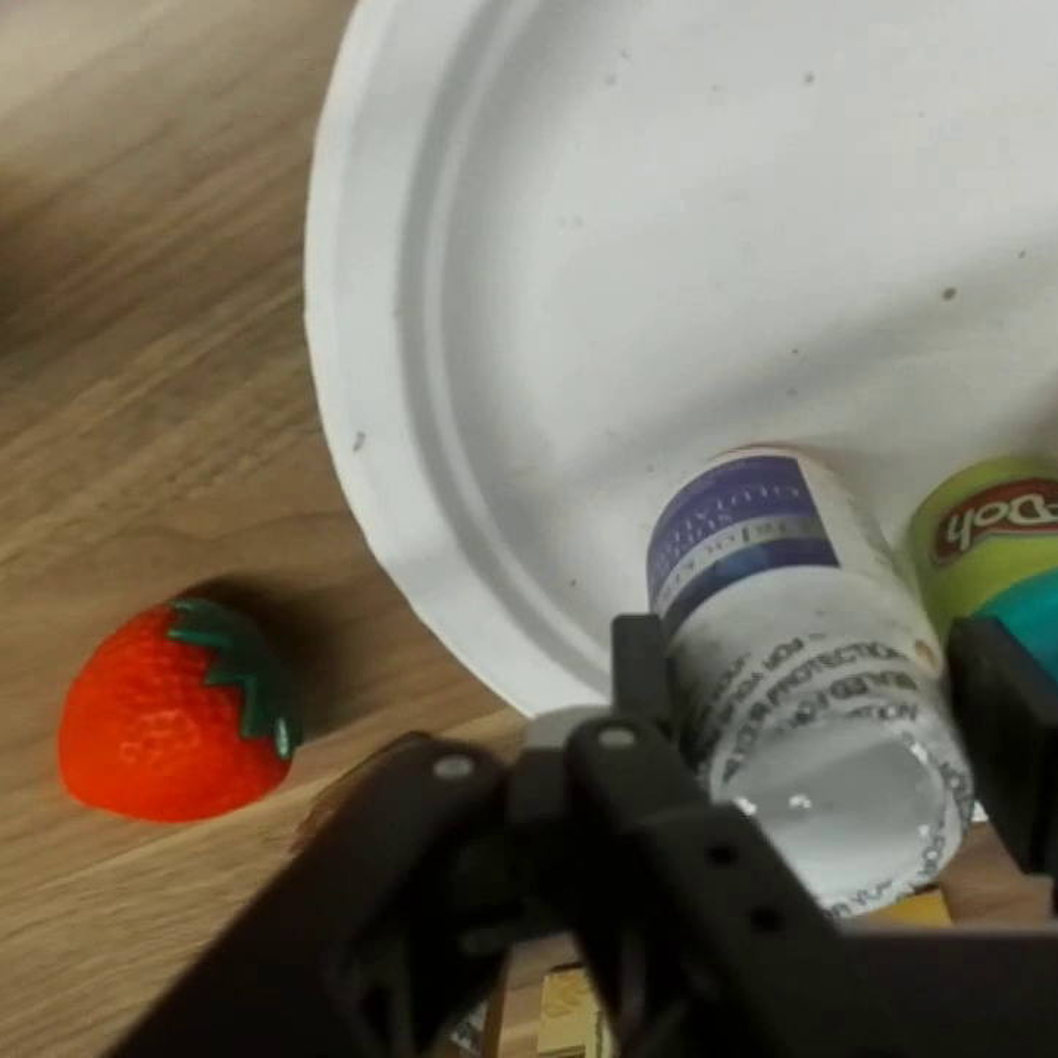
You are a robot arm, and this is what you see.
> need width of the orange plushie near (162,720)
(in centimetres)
About 4.8 cm
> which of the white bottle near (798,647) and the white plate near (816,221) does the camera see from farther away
The white plate
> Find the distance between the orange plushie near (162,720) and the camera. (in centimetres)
About 20.6 cm
